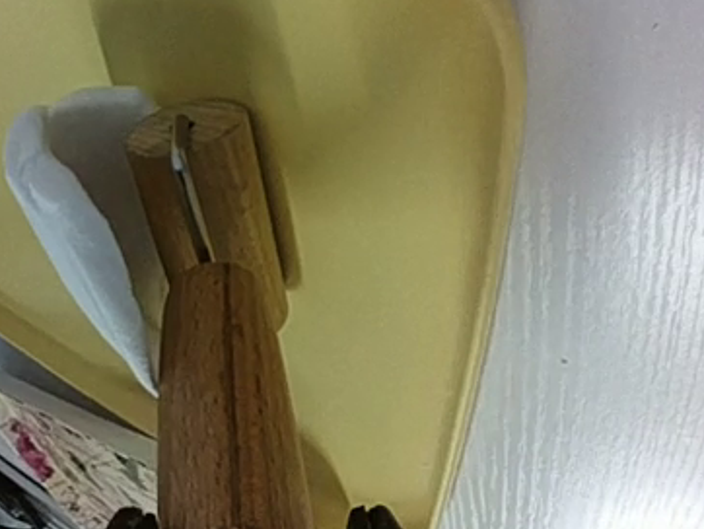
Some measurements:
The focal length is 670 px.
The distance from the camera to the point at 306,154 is one hundred fifty-nine millimetres.
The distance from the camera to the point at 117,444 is two hundred eighty-nine millimetres.
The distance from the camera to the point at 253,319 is one hundred twenty-three millimetres.
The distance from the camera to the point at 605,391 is one hundred fifty-six millimetres.
